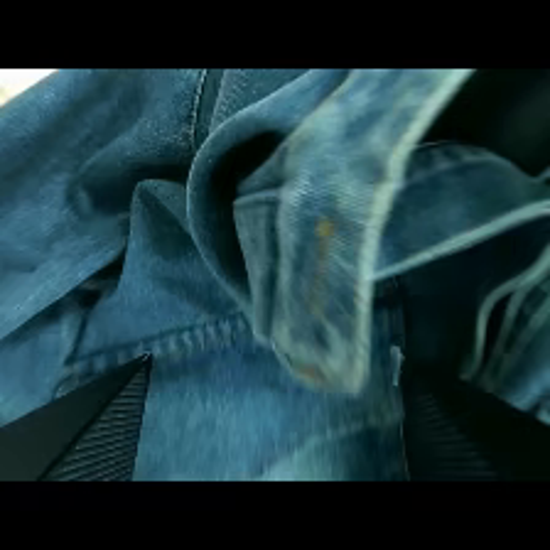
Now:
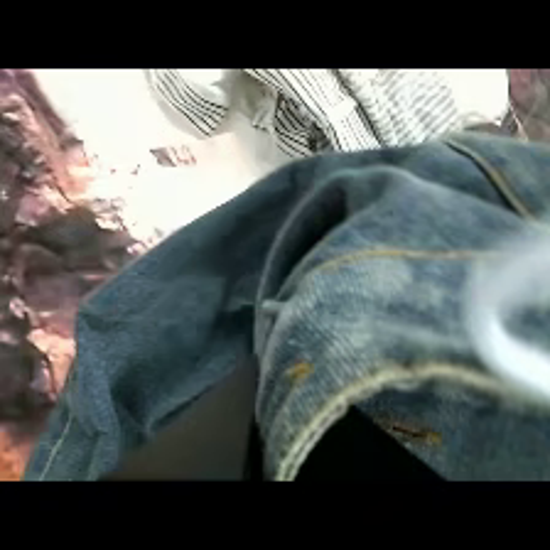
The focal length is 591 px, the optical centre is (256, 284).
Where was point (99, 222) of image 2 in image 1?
out of view
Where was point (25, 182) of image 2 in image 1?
out of view
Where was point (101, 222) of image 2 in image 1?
out of view
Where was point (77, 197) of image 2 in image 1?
out of view
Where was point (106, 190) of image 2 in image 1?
out of view
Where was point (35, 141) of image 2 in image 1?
out of view
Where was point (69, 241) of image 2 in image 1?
out of view
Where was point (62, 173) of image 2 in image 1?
out of view
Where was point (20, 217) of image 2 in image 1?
out of view
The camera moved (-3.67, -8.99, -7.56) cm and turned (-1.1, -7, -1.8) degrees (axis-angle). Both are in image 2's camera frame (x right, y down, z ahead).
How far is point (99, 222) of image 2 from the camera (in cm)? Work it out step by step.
Match in image 1: out of view, so can't triangulate
Depth by eye ≈ 35.0 cm
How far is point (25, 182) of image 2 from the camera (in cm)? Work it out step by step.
Match in image 1: out of view, so can't triangulate
Depth by eye ≈ 34.1 cm
